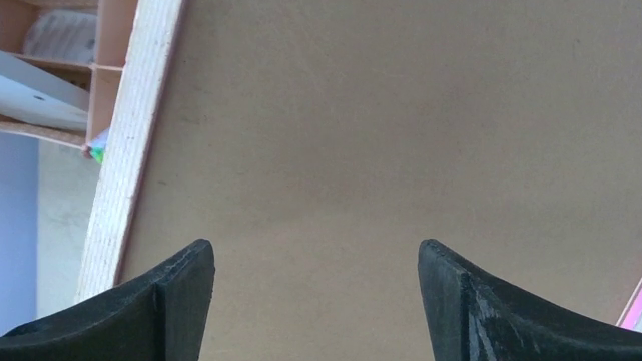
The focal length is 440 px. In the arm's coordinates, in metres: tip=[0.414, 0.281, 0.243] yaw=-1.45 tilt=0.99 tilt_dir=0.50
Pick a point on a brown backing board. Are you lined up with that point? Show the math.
Brown backing board: pixel (564, 69)
Going straight down, the gripper lands at: (395, 232)
Error right in the picture ≈ 0.075 m
Error up in the picture ≈ 0.084 m
Picture right, in the arm's axes = (cos(yaw), sin(yaw)) = (cos(-1.45), sin(-1.45)) = (0.121, -0.993)
Picture up, in the arm's axes = (-sin(yaw), cos(yaw)) = (0.993, 0.121)
Move = error right × picture right + error up × picture up = 0.075 × (0.121, -0.993) + 0.084 × (0.993, 0.121) = (0.092, -0.064) m
New position = tip + move = (0.414, 0.281) + (0.092, -0.064) = (0.506, 0.217) m
Distance to move = √(0.092² + (-0.064)²) = 0.112 m
Lined up (within 0.02 m)? 0.112 ≥ 0.02, so no
